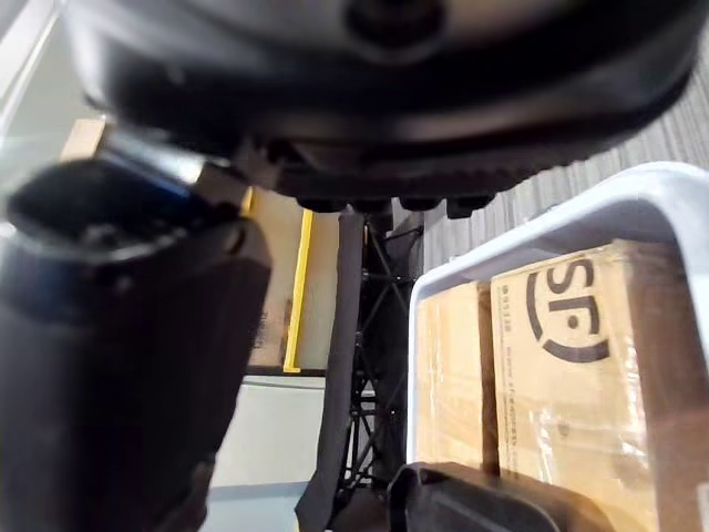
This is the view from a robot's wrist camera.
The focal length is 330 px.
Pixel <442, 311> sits 0.390 m from the camera.
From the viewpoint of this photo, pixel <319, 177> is 0.065 m away.
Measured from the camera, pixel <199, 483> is 0.070 m away.
